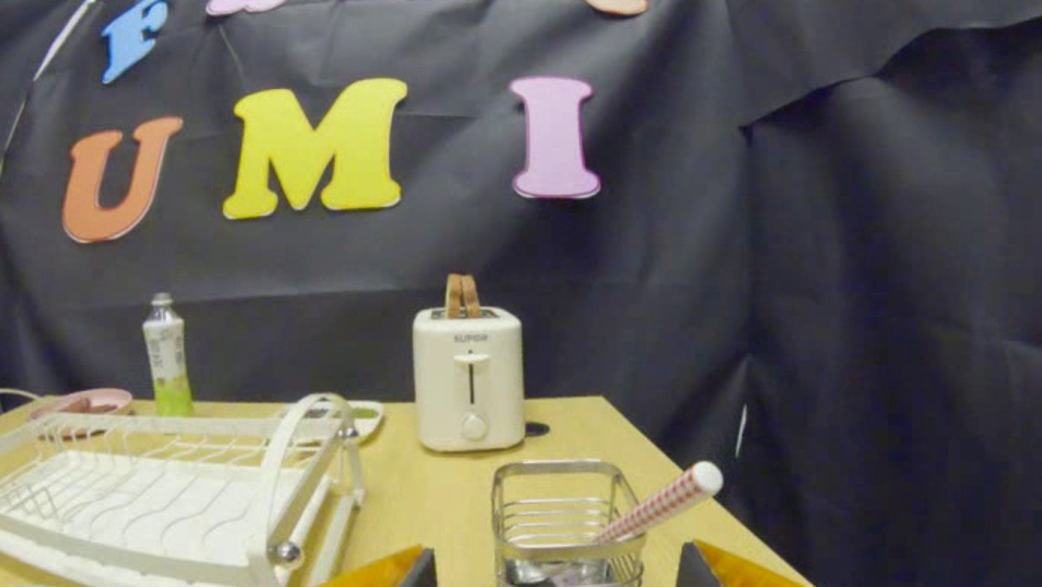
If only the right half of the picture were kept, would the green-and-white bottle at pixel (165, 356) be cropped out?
yes
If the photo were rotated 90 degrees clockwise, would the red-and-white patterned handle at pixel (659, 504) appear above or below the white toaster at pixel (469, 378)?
below
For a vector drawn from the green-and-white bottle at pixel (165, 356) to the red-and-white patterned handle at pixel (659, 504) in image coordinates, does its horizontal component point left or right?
right
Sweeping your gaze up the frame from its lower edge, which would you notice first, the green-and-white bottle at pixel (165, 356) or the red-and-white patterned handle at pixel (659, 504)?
the red-and-white patterned handle
